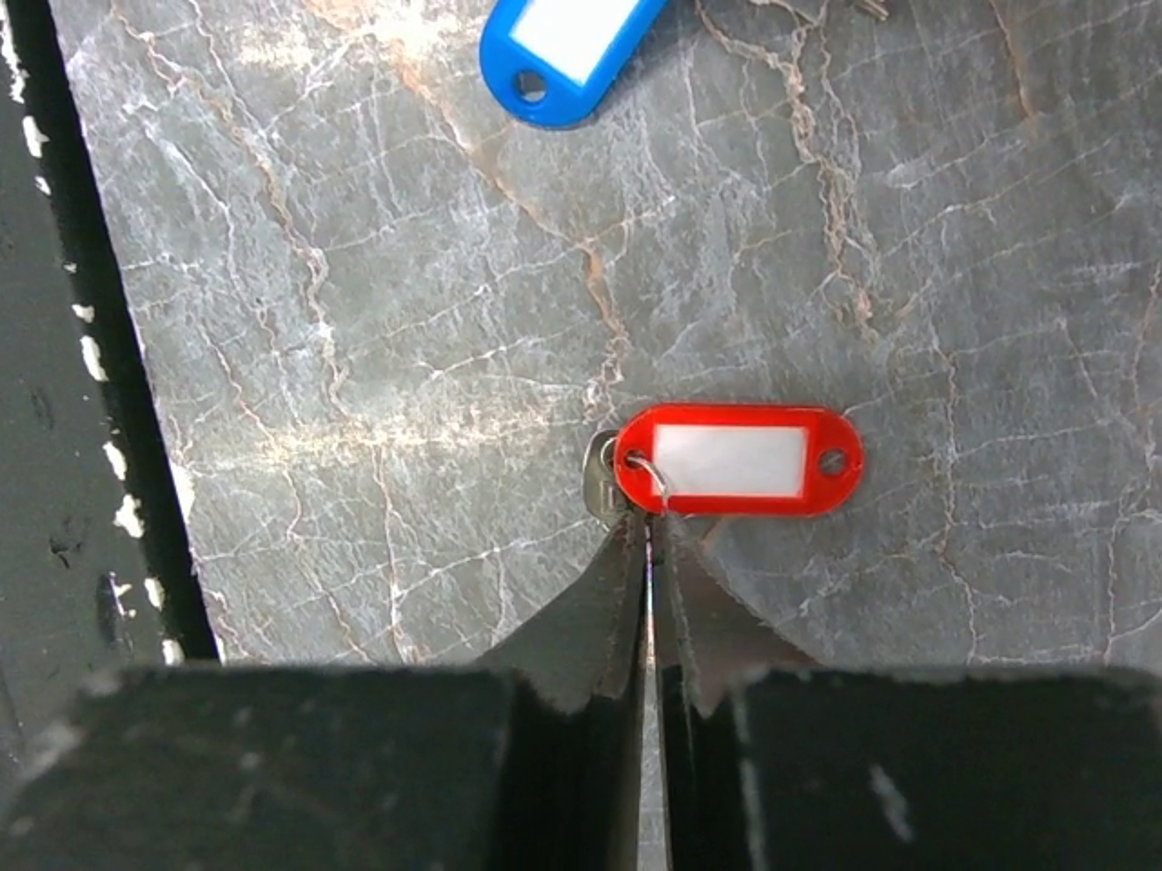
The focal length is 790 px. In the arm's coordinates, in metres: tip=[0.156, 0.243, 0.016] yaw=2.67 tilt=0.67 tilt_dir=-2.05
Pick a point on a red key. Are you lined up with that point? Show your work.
Red key: pixel (738, 459)
Going straight down, the gripper lands at: (649, 508)
Error right in the image: about 0.017 m
Error up in the image: about 0.013 m
Image right, in the arm's axes = (cos(yaw), sin(yaw)) = (cos(2.67), sin(2.67)) = (-0.891, 0.454)
Image up, in the arm's axes = (-sin(yaw), cos(yaw)) = (-0.454, -0.891)
Move = error right * image right + error up * image up = 0.017 * (-0.891, 0.454) + 0.013 * (-0.454, -0.891) = (-0.021, -0.004) m
Target = tip + move = (0.156, 0.243) + (-0.021, -0.004) = (0.135, 0.239) m
Distance to move = sqrt((-0.021)^2 + (-0.004)^2) = 0.021 m
Lined up (within 0.02 m)? 0.021 >= 0.02, so no
